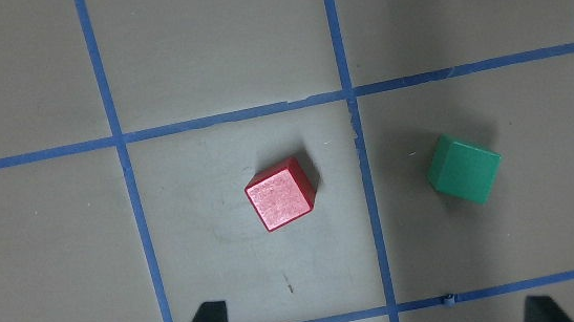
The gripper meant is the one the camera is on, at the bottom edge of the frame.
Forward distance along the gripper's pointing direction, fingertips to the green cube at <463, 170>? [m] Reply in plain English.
0.289 meters.

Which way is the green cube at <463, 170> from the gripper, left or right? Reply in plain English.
Should be right.

